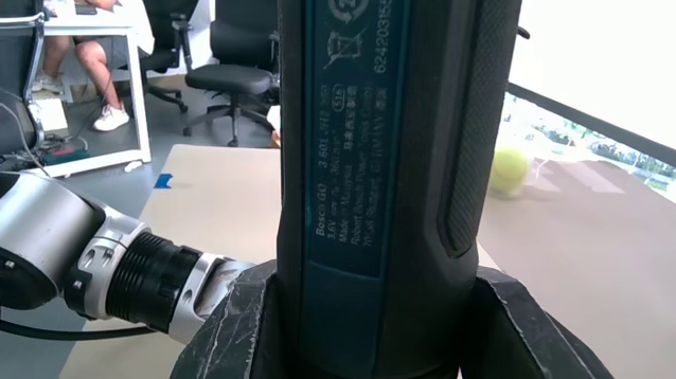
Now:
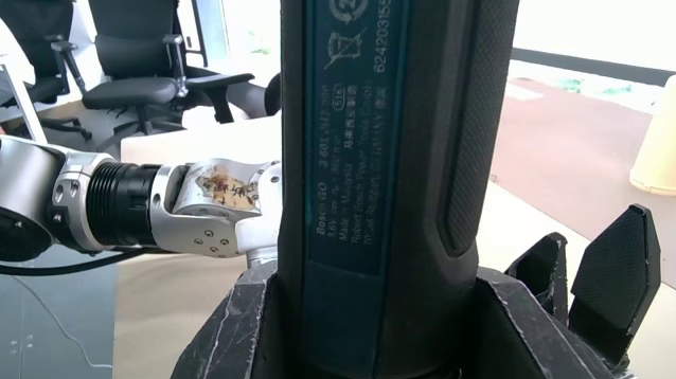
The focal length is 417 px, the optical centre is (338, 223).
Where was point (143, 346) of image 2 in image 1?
out of view
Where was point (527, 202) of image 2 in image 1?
hidden
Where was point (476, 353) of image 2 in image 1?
on the gripper
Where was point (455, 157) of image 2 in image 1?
on the gripper
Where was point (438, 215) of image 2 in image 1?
on the gripper
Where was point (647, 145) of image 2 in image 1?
out of view
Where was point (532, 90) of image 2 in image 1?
[617, 178]
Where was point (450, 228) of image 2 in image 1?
on the gripper
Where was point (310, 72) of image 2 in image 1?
on the gripper
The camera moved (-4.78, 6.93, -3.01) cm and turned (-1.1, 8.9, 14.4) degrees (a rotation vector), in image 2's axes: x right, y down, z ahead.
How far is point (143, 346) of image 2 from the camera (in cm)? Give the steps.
Match in image 1: out of view, so can't triangulate
Depth ~ 27.7 cm
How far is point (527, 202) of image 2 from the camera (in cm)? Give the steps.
Match in image 1: hidden, so can't triangulate
Depth ~ 43.8 cm
